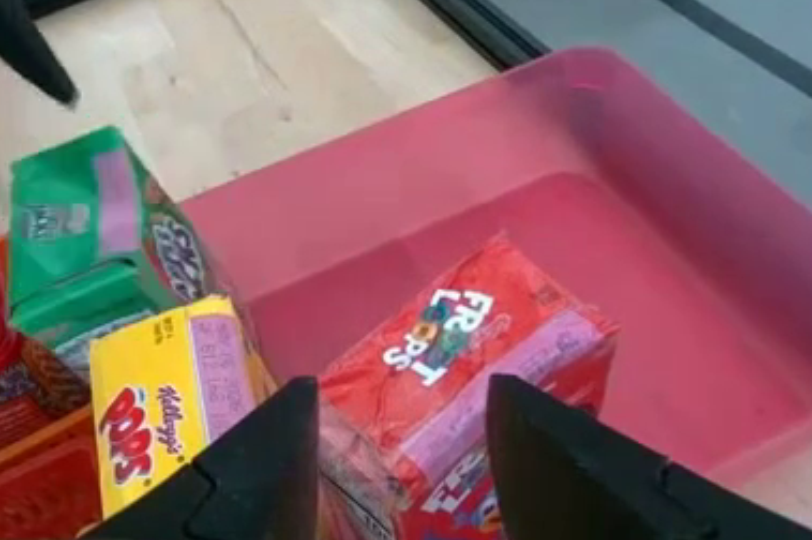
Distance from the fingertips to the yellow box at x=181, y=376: 7.2 cm.
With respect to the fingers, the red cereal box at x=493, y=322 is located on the right.
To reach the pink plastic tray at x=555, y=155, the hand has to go right.
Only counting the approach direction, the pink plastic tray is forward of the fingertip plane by 25.0 cm.
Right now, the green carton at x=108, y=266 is 11.8 cm from the gripper tips.
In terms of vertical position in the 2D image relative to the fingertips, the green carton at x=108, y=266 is further up.
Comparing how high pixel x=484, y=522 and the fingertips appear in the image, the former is lower.
